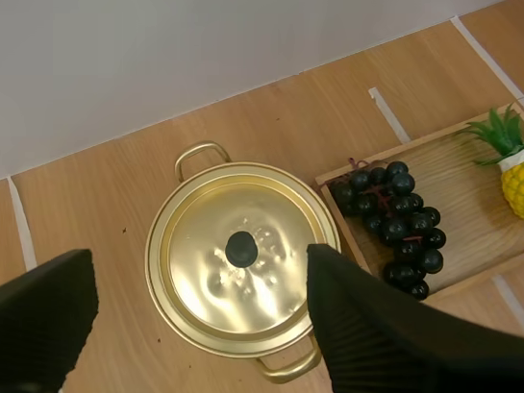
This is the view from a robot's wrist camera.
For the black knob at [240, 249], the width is 2.7 cm.
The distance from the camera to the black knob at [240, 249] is 31.1 cm.
